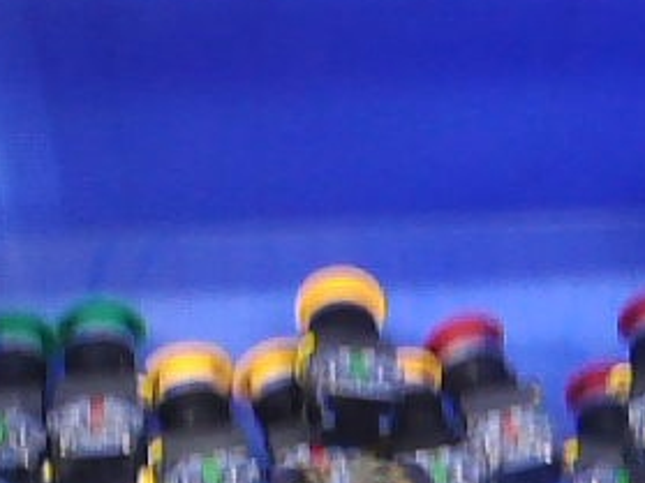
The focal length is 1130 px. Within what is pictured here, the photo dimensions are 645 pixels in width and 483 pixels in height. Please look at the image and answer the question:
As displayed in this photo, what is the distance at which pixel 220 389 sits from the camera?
0.46 m

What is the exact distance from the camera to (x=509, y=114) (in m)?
0.54

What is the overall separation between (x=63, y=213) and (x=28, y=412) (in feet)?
0.45

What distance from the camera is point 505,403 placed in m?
0.46

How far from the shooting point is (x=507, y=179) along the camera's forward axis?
0.56 m

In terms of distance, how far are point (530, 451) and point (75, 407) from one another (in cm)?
18.0

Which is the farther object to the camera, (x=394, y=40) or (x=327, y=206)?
(x=327, y=206)

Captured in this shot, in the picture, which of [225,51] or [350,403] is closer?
[350,403]

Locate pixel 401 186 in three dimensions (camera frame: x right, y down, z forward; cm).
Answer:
(3.9, -2.7, 55.9)

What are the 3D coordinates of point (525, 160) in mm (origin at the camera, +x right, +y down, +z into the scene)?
(100, -40, 556)

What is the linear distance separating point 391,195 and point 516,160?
6.3 centimetres

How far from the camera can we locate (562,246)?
568 millimetres

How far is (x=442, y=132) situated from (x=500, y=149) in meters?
0.03

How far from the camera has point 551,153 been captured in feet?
1.82

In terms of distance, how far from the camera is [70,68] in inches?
19.59

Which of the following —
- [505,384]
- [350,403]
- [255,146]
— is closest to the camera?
[350,403]

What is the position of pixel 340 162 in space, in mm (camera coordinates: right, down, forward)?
(9, -38, 546)

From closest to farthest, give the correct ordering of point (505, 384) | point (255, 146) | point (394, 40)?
point (505, 384), point (394, 40), point (255, 146)

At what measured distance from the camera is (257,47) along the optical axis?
0.50 m

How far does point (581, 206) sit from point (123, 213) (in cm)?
23.0

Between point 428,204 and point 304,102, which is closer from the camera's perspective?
point 304,102

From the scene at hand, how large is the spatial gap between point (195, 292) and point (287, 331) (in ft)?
0.17

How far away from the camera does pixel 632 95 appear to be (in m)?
0.53
